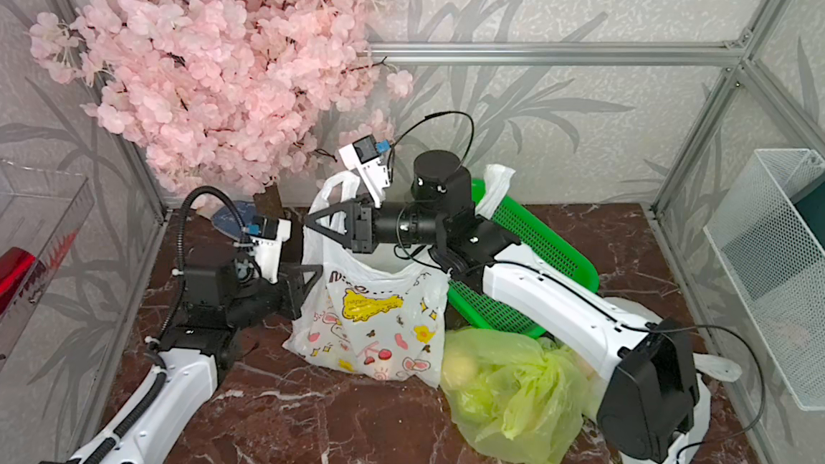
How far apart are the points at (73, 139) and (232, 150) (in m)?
0.362
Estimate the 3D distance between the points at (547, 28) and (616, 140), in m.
0.321
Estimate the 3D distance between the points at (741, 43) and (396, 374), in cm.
85.4
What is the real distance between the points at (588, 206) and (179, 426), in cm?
102.6
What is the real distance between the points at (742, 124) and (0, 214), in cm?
128.3
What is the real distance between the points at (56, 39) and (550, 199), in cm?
101.9
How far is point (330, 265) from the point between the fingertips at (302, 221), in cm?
8.2
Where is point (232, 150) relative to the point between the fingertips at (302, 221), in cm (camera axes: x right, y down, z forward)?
-12.5, -11.6, 9.8
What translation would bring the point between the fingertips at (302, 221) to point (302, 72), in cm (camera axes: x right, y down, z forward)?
-0.3, -21.1, 2.1
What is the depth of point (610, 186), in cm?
124.2
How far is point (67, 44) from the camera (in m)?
0.695
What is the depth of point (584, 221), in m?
1.212
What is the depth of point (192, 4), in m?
0.617
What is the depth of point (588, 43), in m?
0.973
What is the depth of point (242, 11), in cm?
65.0
